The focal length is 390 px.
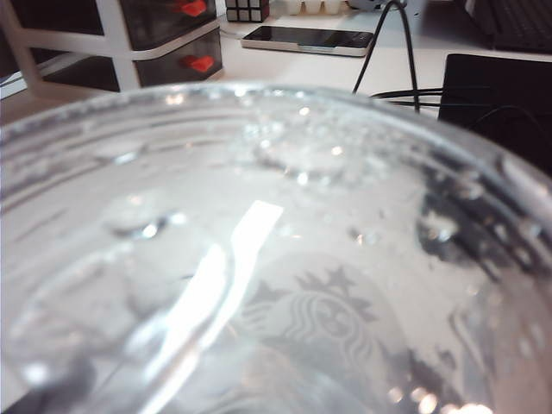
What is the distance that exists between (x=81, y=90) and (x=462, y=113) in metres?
0.35

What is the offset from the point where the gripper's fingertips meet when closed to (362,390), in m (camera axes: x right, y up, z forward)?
(0.040, -0.033, 0.058)

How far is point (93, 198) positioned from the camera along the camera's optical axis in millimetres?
262

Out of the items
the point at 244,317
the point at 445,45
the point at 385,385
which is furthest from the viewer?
the point at 445,45

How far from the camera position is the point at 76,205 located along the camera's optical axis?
0.26 meters

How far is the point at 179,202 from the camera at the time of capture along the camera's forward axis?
0.26 metres

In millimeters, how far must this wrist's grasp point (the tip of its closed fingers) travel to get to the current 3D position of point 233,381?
71

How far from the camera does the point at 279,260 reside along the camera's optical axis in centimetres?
21.2

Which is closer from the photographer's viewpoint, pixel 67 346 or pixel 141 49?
pixel 67 346

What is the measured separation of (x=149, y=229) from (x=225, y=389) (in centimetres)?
11.4

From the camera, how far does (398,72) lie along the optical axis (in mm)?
437

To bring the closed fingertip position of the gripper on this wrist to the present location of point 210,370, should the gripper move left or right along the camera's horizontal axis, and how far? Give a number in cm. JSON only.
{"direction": "left", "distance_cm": 2.1}

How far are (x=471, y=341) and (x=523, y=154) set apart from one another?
173mm

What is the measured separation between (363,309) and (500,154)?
173mm

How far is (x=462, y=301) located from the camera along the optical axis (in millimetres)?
186

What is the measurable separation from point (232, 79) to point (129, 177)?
197 mm

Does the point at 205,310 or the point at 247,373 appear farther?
the point at 205,310

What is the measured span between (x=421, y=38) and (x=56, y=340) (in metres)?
0.55

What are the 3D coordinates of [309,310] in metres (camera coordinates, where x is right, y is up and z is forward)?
(0.012, -0.049, 0.184)

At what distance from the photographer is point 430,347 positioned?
0.17m

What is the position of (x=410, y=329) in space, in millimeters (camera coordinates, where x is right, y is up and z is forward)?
(57, -54, 175)

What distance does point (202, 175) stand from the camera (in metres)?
0.28

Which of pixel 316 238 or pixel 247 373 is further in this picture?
pixel 316 238

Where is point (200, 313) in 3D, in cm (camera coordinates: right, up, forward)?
(-3.9, -5.0, 18.5)

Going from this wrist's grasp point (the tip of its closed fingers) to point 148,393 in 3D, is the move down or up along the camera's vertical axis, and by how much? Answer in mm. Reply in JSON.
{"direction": "down", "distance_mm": 35}

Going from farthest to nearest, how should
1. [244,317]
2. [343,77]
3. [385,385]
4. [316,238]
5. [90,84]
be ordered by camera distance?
[343,77] > [90,84] > [316,238] > [244,317] > [385,385]

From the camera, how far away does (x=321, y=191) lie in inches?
10.38
